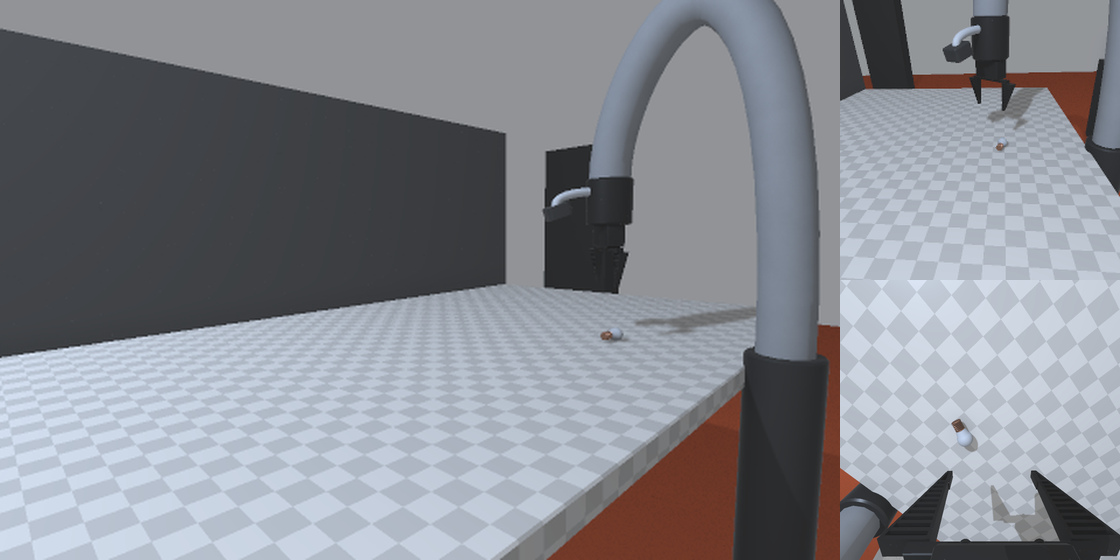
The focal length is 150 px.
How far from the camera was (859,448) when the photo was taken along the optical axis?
0.23m

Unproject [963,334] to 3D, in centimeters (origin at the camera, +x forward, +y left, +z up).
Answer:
(18.0, 2.0, 10.3)

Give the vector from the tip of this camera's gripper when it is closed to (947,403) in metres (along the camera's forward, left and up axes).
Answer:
(0.074, 0.056, 0.070)

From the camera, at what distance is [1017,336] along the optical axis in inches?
7.13

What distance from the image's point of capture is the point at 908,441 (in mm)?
225

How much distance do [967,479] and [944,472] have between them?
0.128 feet

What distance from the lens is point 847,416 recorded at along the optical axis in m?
0.21

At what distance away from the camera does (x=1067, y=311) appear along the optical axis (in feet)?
0.57

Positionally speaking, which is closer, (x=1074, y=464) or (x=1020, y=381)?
(x=1020, y=381)

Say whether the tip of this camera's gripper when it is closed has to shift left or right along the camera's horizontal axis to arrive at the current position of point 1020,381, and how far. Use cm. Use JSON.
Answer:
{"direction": "right", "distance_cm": 4.3}

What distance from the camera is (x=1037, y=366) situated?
192 mm

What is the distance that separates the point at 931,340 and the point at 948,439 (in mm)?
133

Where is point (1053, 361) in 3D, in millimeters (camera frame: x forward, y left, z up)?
(190, -93, 74)

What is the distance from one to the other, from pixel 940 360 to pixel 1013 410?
11.6cm

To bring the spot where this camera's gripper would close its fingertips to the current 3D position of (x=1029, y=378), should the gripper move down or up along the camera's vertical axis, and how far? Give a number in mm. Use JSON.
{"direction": "up", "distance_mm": 102}

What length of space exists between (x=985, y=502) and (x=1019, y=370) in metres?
0.22

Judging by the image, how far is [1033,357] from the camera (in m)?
0.19

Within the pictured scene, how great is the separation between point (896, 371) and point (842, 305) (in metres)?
0.09

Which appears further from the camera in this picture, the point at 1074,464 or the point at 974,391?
the point at 1074,464

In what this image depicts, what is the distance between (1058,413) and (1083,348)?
0.09 m

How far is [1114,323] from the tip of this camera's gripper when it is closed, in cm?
22.4

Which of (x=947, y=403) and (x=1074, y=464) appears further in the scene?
(x=1074, y=464)

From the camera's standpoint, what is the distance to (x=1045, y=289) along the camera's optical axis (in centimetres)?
16.6

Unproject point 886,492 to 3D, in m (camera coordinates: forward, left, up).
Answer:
(0.255, 0.158, -0.123)

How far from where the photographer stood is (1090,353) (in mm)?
187
